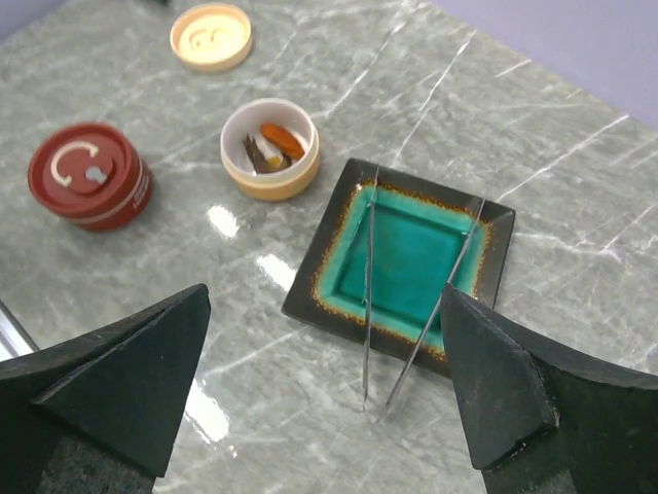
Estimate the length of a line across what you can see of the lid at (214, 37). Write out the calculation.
True span ≈ 12.1 cm
Edge pixels: (170, 37), (251, 37)
Span in the image = 251 − 170 = 81 px
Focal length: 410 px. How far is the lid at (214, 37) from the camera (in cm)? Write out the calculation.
Depth = focal length × true span ÷ span in the image = 410 × 12.1 ÷ 81 = 61.2 cm
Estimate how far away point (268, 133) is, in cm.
49.4
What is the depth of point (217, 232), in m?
0.485
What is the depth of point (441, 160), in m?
0.515
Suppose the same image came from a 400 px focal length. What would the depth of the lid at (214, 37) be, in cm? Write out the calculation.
Depth = focal length × true span ÷ span in the image = 400 × 12.1 ÷ 81 = 59.8 cm
